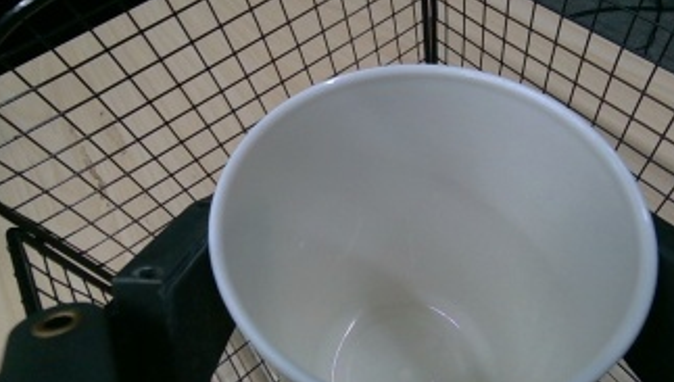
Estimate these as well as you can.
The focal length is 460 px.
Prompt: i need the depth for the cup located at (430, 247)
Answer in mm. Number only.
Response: 116

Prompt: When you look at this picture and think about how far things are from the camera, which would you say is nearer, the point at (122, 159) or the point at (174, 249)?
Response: point at (174, 249)

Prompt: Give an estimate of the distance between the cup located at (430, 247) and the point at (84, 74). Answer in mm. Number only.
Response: 387

